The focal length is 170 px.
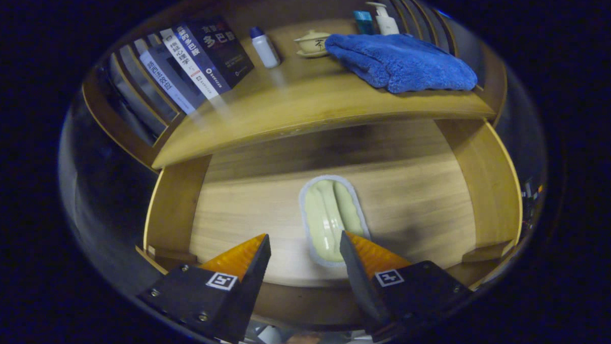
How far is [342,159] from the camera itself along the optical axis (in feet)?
0.792

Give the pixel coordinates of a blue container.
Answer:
[363, 22]

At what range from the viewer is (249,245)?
111 millimetres

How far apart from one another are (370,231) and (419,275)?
0.417ft

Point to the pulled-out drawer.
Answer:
(484, 188)

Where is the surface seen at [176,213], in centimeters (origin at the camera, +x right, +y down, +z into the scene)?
(-23.8, 8.7, 22.7)

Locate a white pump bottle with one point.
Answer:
[385,20]

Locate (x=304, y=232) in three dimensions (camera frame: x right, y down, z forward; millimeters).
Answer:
(-1, 87, 195)

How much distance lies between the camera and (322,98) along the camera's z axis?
15.8cm

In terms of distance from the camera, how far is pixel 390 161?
217mm

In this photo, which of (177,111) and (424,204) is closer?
(424,204)

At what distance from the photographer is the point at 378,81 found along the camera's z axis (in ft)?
0.415

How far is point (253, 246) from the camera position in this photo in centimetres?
11.1

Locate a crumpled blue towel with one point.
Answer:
(400, 61)

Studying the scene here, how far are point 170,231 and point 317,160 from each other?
29.9 cm

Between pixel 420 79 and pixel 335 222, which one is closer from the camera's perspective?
pixel 420 79

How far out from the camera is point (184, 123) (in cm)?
25.8

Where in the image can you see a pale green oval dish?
(327,218)

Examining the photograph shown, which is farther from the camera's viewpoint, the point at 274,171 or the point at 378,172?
the point at 274,171

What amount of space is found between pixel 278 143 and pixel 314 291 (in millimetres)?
273

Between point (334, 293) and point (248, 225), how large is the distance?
162 millimetres

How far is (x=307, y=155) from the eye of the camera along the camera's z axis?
0.263 metres

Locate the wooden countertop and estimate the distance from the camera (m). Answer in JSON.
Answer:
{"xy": [291, 102], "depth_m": 0.169}
